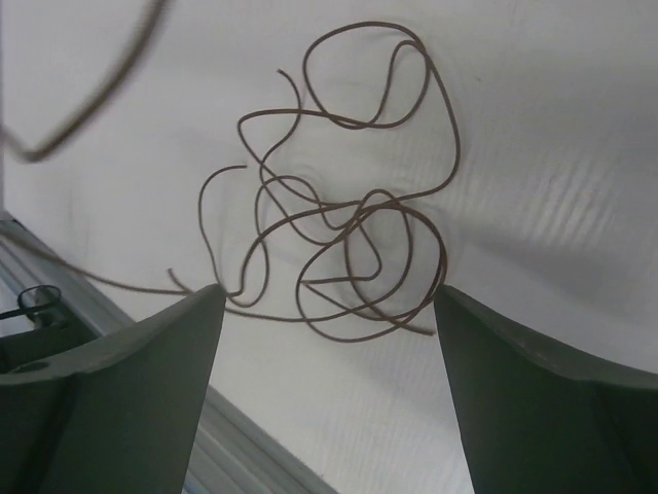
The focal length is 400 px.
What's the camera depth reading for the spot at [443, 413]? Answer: ~179 mm
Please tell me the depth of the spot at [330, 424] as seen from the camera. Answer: ~218 mm
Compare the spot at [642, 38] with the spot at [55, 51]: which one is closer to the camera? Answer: the spot at [642, 38]
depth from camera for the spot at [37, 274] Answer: ~452 mm
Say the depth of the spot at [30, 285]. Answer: ~464 mm
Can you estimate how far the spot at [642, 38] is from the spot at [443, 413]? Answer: ~158 mm
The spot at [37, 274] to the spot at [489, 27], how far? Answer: ~511 mm
